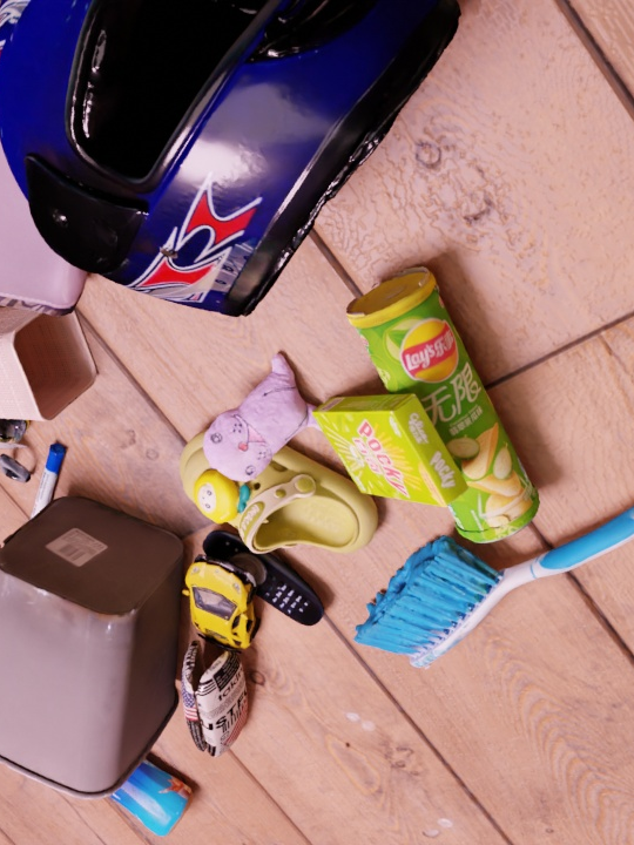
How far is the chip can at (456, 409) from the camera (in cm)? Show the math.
Edges: (381, 282), (508, 536)
Real size parallel to the image plane ≈ 22.2 cm
Apparent size = √((508 - 381)² + (536 - 282)²) = 284 px
Focal length ≈ 1080 px
Depth = focal length × real size / apparent size = 1080 × 22.2 / 284 = 84.4 cm
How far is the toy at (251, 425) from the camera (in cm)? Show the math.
Edges: (295, 375), (210, 467)
Real size parallel to the image plane ≈ 10.8 cm
Apparent size = √((295 - 210)² + (467 - 375)²) = 125 px
Depth = focal length × real size / apparent size = 1080 × 10.8 / 125 = 93.3 cm
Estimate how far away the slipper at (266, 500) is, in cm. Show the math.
Edges: (181, 484), (379, 518)
Real size parallel to the image plane ≈ 17.8 cm
Apparent size = √((379 - 181)² + (518 - 484)²) = 201 px
Depth = focal length × real size / apparent size = 1080 × 17.8 / 201 = 95.6 cm
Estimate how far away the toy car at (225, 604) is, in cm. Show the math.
Edges: (225, 561), (225, 647)
Real size parallel to the image plane ≈ 8.4 cm
Apparent size = 647 - 561 = 86 px
Depth = focal length × real size / apparent size = 1080 × 8.4 / 86 = 105.5 cm
